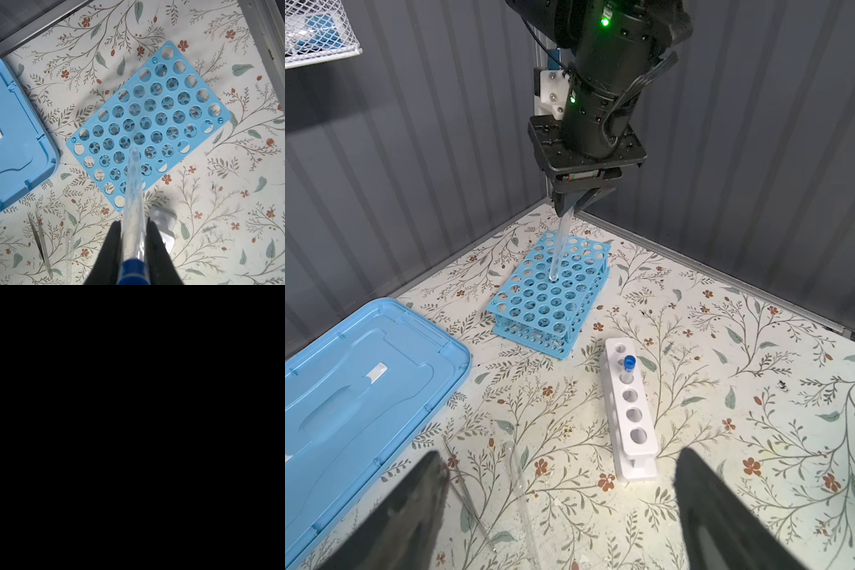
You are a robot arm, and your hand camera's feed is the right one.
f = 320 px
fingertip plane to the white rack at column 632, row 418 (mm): 200
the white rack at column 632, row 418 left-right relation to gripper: right
